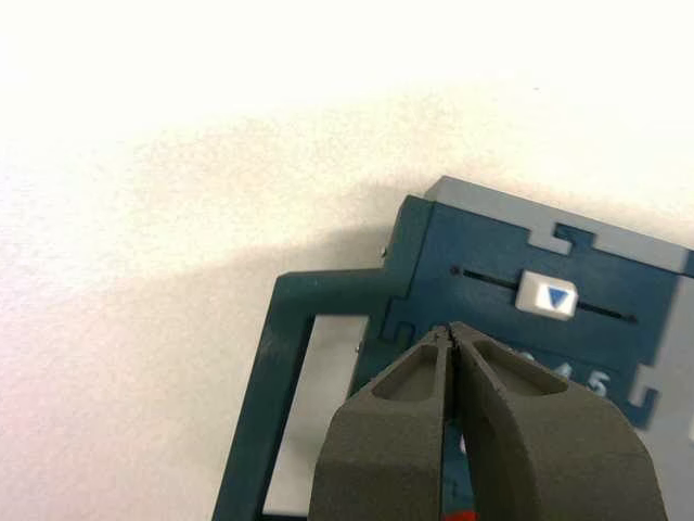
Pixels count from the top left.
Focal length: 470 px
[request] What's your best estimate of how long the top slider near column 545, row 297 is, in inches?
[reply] 0.9 in
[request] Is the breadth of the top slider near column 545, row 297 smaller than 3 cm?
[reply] yep
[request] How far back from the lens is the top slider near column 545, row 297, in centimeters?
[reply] 17.3 cm
